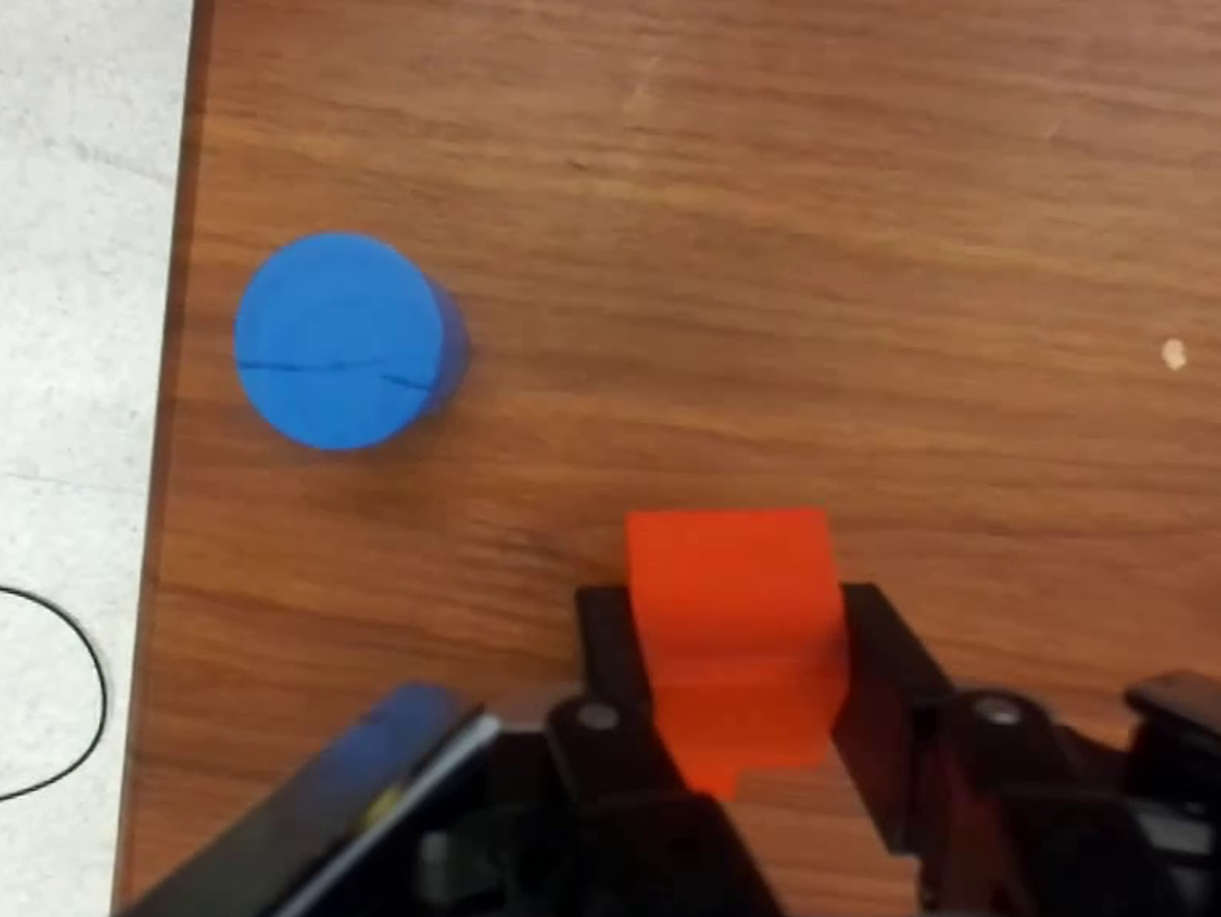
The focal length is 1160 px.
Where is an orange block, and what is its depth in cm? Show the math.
Position in the image: (732, 570)
Edge pixels: (723, 511), (761, 767)
Apparent size = sqrt((761 - 723)^2 + (767 - 511)^2) = 259 px
Actual size ≈ 3.9 cm
Depth = focal length * actual size / apparent size = 1160 * 3.9 / 259 = 17.5 cm
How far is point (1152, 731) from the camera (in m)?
0.123
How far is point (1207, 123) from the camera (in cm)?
21.9
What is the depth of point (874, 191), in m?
0.222
